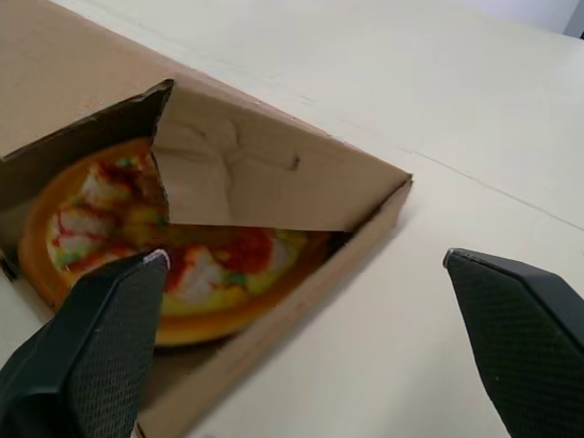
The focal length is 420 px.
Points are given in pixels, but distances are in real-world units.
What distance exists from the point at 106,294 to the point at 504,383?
0.074 meters

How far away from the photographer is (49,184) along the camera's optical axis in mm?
241

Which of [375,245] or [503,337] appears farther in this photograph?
[375,245]

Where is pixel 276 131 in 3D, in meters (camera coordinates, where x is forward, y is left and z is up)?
(0.133, 0.005, 0.028)

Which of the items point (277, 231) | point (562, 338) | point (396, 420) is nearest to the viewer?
point (562, 338)

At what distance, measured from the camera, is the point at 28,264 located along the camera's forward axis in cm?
20.2

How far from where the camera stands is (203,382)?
6.23 inches

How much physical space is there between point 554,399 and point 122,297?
72mm

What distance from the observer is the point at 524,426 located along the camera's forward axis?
0.074 m

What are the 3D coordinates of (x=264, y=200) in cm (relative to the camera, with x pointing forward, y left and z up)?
(15.9, 1.0, 0.7)

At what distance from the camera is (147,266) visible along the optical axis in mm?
86

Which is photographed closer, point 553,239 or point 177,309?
point 177,309

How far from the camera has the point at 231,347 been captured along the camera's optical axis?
0.539 feet

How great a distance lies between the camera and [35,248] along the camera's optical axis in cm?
21.0

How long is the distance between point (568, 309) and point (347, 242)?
161 mm

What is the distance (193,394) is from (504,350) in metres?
0.117

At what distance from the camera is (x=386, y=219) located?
0.236 metres

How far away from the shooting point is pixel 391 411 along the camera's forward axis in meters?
0.172

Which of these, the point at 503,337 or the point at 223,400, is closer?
the point at 503,337

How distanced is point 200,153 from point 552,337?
90 millimetres

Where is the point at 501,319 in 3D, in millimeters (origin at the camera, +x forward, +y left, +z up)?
(80, -39, -19)

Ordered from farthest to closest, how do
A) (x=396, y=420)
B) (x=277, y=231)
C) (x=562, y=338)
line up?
(x=277, y=231)
(x=396, y=420)
(x=562, y=338)

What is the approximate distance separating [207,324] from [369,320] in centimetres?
8.1
